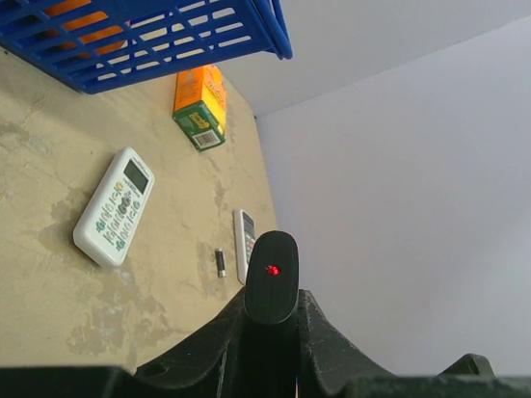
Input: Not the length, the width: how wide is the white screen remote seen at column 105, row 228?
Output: 0.049 m
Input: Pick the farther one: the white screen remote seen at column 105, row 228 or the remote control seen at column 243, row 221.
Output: the remote control
